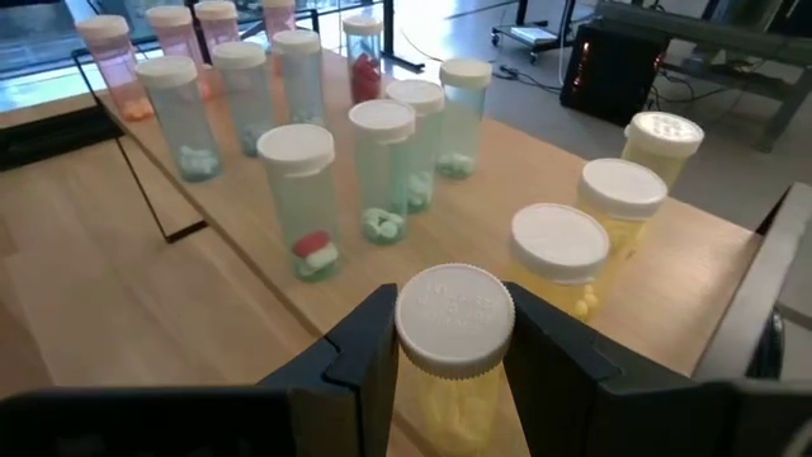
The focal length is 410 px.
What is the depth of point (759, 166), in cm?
215.9
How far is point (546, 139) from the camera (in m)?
2.314
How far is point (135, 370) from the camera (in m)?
0.301
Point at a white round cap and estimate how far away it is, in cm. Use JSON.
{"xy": [454, 312], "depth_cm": 9.0}
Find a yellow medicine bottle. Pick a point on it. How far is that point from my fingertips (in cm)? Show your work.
Where the fingertips would meet: at (454, 298), depth ≈ 10.9 cm
Yellow medicine bottle: at (622, 189), depth ≈ 12.9 cm
Forward = object depth − fingertip depth = 12.9 − 10.9 = 2.0 cm
Right of the fingertips ≈ 5.5 cm
Down from the fingertips ≈ -3.1 cm
Distance = √(forward² + right² + down²) = √(2.0² + 5.5² + (-3.1)²) = 6.6 cm
